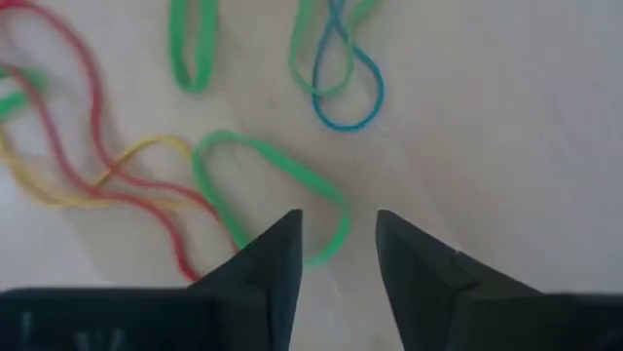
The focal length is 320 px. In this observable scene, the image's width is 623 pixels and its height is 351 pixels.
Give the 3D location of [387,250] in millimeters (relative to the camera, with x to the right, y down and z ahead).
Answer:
(23, 22, 93)

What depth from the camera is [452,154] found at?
0.12 metres

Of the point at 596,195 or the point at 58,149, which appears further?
the point at 58,149

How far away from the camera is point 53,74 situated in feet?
0.44

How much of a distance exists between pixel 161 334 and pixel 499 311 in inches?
1.87

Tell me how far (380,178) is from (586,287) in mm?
87

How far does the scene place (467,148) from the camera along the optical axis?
11.9cm

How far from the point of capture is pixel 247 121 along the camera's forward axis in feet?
0.42

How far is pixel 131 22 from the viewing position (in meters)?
0.13

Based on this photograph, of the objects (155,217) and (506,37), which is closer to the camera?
(506,37)

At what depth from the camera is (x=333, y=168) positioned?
0.410 feet

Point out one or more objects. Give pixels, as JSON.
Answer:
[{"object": "green rubber band", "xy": [264, 175]}]

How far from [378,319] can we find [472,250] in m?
0.05

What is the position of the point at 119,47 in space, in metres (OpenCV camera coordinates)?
(-0.079, -0.053, 0.130)

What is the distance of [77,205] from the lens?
5.45 inches

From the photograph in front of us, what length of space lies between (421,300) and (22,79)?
0.582 ft

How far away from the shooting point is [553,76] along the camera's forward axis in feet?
0.37

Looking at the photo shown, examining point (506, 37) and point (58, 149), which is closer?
point (506, 37)
